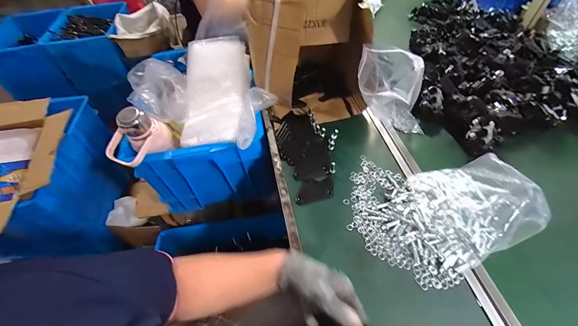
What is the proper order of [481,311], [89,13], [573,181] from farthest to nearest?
[89,13], [573,181], [481,311]

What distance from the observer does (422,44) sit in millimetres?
885

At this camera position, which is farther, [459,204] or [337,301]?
[459,204]

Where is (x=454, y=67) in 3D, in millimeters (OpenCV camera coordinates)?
(469, -270, 731)

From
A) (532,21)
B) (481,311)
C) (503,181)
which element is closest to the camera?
(481,311)

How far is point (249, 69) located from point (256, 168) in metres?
0.314

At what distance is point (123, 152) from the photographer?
2.180ft

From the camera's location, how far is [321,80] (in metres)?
0.821

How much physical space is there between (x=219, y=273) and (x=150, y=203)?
25.68 inches

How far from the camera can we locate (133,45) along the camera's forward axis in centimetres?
150.0

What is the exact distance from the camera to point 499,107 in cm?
61.8

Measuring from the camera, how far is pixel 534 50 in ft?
2.609

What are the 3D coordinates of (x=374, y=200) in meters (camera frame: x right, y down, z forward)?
(0.182, 0.080, 0.552)

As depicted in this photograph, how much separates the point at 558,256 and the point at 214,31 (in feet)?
3.268

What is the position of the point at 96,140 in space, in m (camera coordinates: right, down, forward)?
(-0.808, -0.093, 1.080)

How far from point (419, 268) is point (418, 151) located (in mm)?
300

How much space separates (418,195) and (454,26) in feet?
2.396

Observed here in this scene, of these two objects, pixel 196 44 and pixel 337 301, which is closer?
pixel 337 301

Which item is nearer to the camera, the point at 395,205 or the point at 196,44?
the point at 395,205

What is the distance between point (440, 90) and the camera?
684mm

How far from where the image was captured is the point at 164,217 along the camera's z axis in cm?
108.8

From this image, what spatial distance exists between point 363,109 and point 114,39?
1545 mm

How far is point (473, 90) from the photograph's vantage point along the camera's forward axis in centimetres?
70.7
